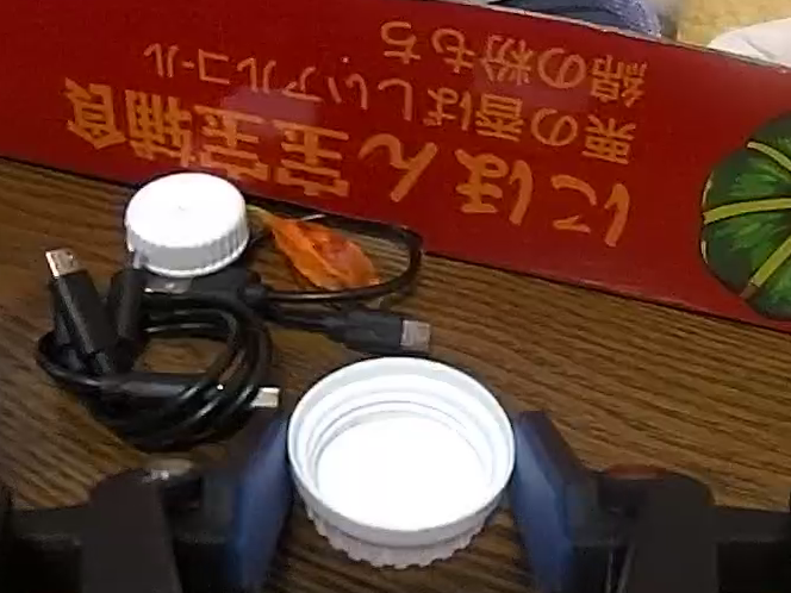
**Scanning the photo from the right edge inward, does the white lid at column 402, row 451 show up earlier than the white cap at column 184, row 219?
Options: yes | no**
yes

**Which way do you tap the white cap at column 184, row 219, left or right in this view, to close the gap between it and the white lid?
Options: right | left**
right

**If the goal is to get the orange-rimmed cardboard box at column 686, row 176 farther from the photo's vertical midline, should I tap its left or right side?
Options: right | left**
left

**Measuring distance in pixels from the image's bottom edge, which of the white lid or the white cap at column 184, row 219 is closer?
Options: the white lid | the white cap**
the white lid

